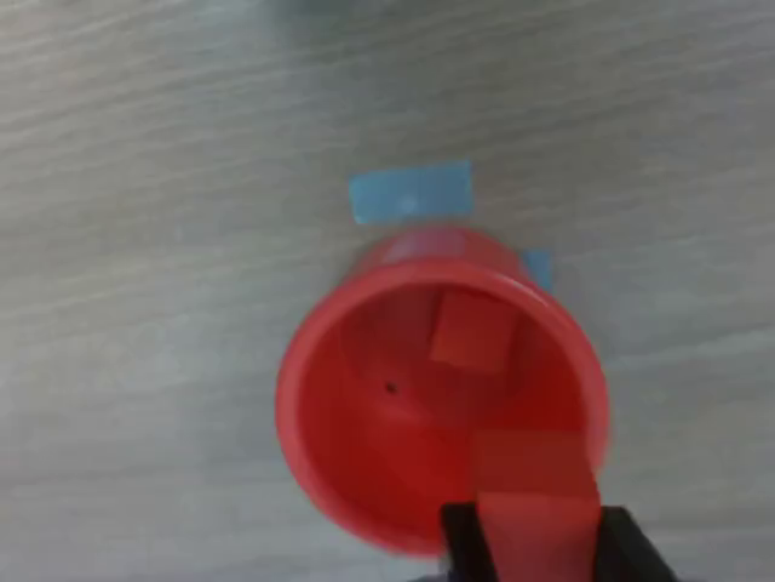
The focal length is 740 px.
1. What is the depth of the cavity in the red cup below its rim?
67 mm
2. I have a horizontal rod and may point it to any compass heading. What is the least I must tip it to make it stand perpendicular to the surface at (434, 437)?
9 degrees
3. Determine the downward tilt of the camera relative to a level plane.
71 degrees
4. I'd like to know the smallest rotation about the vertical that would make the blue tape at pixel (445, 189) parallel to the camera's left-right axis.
7 degrees
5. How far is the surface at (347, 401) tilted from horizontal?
82 degrees
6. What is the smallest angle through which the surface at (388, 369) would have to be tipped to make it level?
8 degrees
